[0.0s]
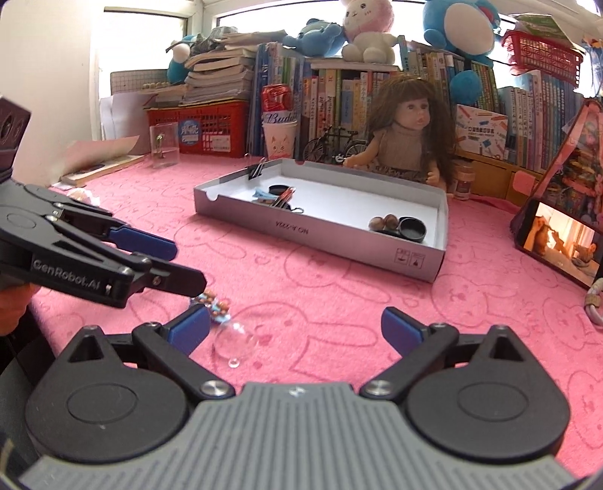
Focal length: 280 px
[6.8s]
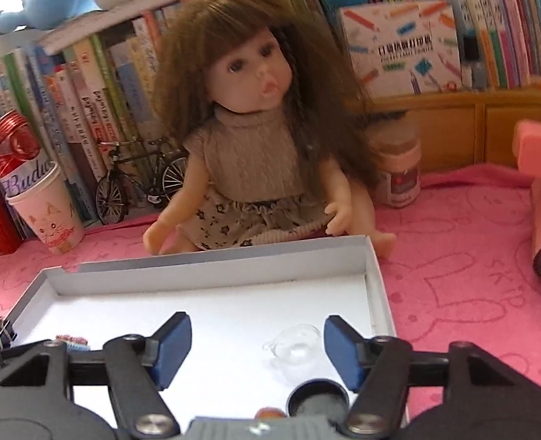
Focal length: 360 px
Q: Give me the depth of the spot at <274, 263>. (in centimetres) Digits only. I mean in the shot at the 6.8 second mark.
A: 26.3
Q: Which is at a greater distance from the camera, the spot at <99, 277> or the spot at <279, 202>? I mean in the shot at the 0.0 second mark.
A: spot at <279, 202>
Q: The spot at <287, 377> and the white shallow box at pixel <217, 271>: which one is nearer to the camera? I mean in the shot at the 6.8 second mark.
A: spot at <287, 377>
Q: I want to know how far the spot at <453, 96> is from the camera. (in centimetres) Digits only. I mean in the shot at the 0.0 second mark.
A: 46.4
